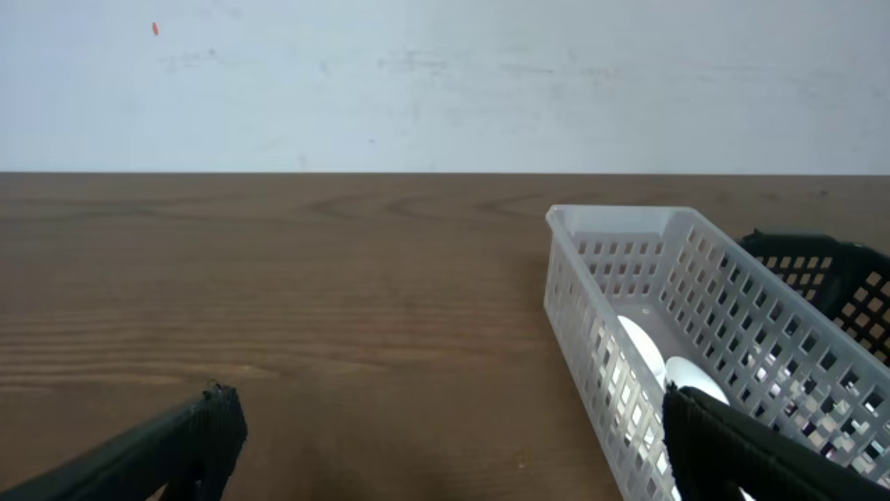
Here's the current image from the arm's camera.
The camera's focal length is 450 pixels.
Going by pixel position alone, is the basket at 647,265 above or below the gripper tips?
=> above
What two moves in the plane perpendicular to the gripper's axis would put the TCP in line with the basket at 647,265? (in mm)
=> 169 mm to the right / 107 mm down
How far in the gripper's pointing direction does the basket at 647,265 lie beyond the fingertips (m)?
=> around 0.269 m
